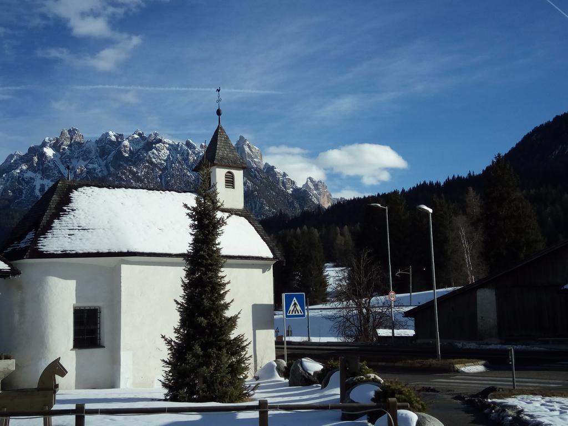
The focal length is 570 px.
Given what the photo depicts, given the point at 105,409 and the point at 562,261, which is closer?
the point at 105,409

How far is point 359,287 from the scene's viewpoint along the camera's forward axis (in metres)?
38.9

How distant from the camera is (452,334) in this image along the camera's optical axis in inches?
1358

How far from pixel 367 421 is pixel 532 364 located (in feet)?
46.0

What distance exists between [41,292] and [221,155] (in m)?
11.4

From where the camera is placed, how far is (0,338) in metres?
19.0

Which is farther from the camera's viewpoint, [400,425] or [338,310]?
[338,310]

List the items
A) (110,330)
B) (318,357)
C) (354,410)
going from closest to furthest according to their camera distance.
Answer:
1. (354,410)
2. (110,330)
3. (318,357)

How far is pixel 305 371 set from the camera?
16.9 metres

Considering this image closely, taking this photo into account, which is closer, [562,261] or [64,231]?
[64,231]

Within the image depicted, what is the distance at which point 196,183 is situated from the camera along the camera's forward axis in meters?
16.6

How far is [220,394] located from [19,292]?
29.2 ft

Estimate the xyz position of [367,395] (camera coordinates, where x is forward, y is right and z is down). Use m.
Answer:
(10.81, 1.58, 3.46)

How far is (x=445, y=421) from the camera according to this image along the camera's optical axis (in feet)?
37.6

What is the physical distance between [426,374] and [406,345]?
14629mm

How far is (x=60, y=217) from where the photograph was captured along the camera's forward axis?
20.5 metres

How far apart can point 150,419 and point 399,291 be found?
68.6 meters

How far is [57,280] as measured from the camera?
1895 cm

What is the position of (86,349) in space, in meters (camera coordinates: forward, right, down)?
(19.05, -6.61, 4.57)

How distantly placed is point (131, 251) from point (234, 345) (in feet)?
22.1

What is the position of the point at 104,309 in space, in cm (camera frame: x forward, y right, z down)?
(1966, -621, 332)

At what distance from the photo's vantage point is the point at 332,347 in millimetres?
34812

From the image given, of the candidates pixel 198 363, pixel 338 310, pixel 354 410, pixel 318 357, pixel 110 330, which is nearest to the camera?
pixel 354 410
